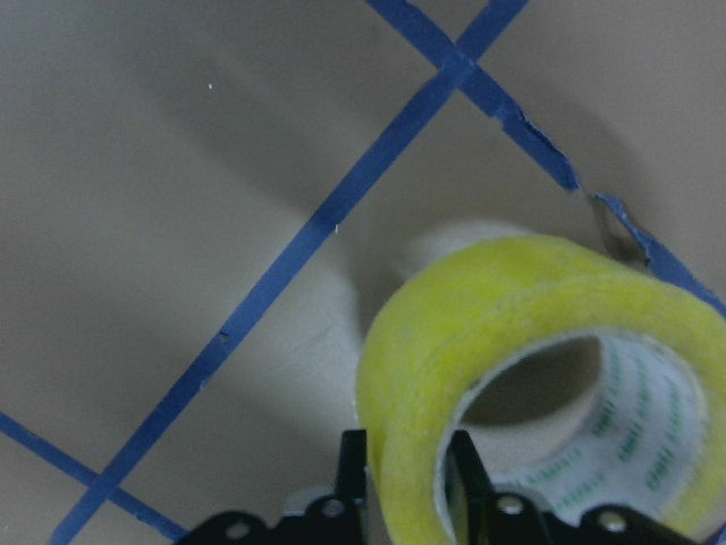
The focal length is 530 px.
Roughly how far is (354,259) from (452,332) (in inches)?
2.86

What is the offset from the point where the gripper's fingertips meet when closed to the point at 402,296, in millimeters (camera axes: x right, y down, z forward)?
(2, -49, 36)

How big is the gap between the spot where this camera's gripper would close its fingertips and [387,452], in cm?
1.7

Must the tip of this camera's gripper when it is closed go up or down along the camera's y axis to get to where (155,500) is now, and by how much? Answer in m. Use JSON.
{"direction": "down", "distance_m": 0.049}

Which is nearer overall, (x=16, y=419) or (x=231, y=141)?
(x=231, y=141)

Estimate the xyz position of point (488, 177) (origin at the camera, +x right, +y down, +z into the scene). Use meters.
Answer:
(0.046, -0.036, 0.194)

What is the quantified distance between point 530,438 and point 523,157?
0.122m

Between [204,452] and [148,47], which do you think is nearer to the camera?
[148,47]

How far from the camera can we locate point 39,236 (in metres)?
0.205

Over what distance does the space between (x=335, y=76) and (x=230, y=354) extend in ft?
0.389

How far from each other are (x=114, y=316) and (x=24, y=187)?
0.059m

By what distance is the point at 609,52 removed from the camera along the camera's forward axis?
17.9 cm

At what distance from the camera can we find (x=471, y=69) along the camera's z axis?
0.182m

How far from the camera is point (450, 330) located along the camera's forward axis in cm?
14.4

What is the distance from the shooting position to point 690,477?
0.164m

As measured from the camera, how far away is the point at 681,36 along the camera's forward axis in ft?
0.580

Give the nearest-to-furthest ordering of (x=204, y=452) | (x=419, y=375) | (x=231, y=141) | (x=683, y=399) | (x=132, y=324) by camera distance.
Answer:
1. (x=419, y=375)
2. (x=683, y=399)
3. (x=231, y=141)
4. (x=132, y=324)
5. (x=204, y=452)

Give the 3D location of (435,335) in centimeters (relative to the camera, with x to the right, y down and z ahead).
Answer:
(2.0, 1.7, 14.9)

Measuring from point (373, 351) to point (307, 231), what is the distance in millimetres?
52

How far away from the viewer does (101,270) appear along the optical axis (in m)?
0.210

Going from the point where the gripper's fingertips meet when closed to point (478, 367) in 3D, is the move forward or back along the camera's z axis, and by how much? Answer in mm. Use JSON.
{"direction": "back", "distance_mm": 20}

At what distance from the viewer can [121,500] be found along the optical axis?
0.249 meters

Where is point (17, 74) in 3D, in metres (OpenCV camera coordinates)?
(-0.122, -0.071, 0.185)

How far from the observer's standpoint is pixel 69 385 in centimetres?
22.8

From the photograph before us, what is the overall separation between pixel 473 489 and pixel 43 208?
0.184 meters

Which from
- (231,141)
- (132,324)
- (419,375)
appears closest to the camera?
(419,375)

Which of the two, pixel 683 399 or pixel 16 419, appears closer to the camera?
pixel 683 399
